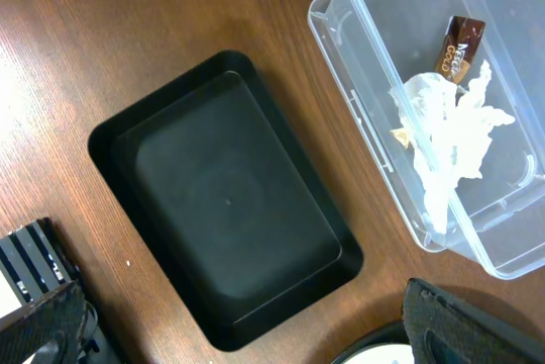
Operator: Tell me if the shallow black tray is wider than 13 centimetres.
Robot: Yes.
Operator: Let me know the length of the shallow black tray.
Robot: 27.8 centimetres.
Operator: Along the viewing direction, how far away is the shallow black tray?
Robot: 36.6 centimetres.
